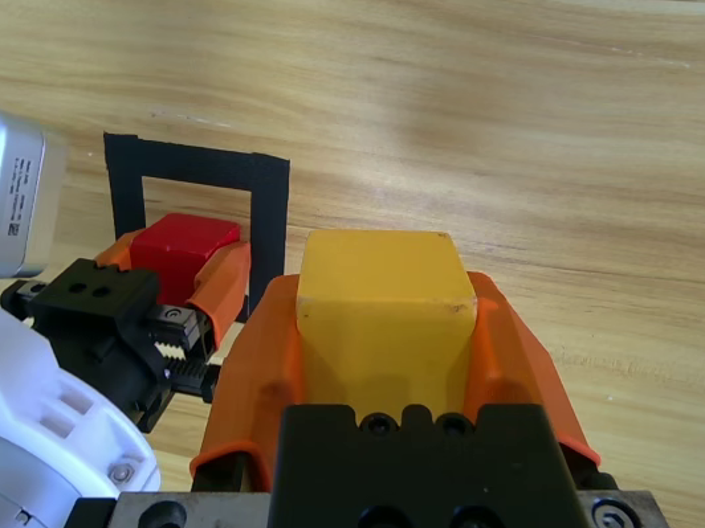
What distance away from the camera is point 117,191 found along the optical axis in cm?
28.6

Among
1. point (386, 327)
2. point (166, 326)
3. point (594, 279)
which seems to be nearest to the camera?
point (386, 327)

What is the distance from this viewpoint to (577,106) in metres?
0.224

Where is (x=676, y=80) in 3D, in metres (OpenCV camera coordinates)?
(0.135, -0.077, 0.213)

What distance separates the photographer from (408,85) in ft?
0.769

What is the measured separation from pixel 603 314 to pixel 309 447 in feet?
0.761

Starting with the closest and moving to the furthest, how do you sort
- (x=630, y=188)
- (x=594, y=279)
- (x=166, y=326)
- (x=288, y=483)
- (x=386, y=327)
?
1. (x=288, y=483)
2. (x=386, y=327)
3. (x=166, y=326)
4. (x=630, y=188)
5. (x=594, y=279)

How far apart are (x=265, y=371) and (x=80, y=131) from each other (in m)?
0.234

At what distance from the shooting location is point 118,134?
0.271 metres

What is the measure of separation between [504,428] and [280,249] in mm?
216

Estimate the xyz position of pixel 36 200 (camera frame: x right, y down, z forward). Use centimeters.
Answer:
(-8.9, -1.8, 14.6)

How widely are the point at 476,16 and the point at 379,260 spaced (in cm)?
14.5

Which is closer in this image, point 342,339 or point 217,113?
point 342,339

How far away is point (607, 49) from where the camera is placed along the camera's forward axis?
21.3 cm

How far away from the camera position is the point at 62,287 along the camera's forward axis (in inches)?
7.87

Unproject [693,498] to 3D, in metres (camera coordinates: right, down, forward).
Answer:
(0.199, 0.137, 0.298)

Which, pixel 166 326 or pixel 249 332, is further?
pixel 166 326

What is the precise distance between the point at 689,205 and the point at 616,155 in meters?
0.042

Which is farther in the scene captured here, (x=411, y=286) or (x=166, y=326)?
(x=166, y=326)

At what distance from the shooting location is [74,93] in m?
0.267

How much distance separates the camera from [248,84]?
24.8cm

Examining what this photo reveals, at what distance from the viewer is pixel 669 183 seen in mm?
230

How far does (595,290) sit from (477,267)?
59 millimetres
